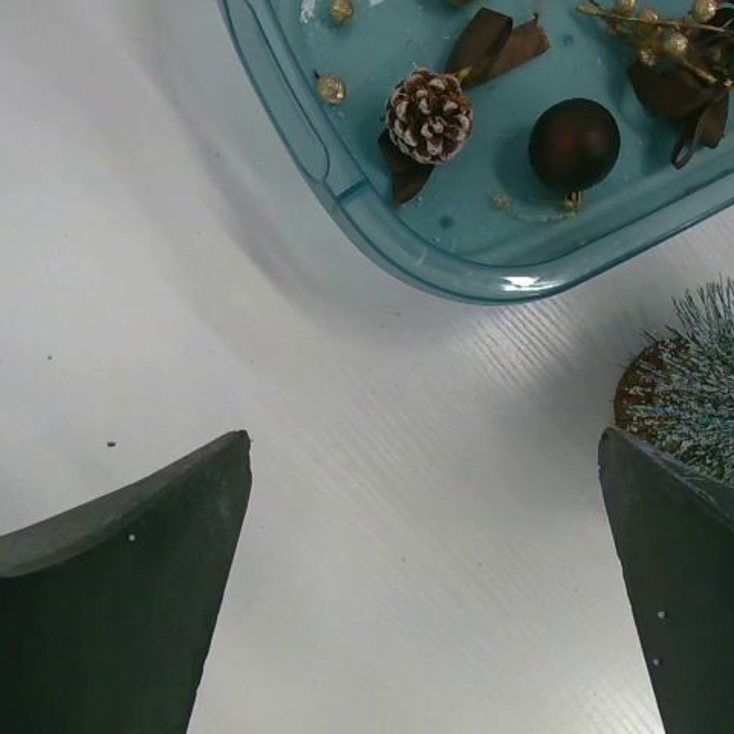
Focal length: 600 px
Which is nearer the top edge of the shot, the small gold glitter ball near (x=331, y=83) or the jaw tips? The small gold glitter ball near (x=331, y=83) is closer to the top edge than the jaw tips.
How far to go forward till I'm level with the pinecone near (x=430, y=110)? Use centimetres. The pinecone near (x=430, y=110): 20.4 cm.
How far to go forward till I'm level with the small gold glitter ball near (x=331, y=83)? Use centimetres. The small gold glitter ball near (x=331, y=83): 23.4 cm.
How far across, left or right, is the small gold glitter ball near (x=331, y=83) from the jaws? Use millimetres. About 49 mm to the left.
